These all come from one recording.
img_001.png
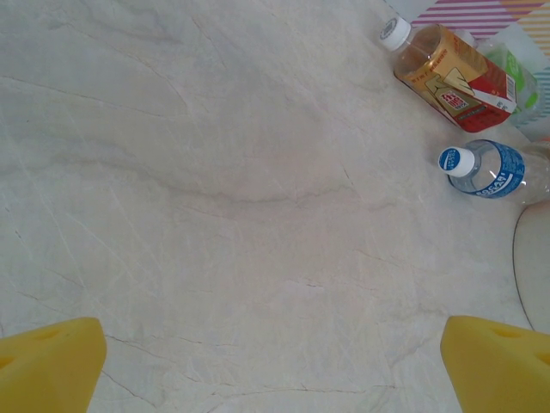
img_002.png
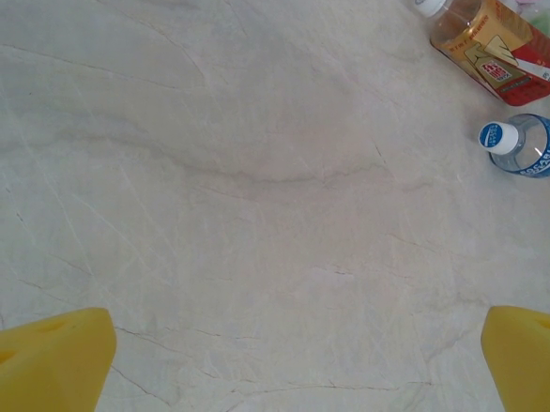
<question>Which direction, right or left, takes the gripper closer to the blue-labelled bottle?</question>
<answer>right</answer>
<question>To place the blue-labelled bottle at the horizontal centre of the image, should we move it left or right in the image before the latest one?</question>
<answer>left</answer>
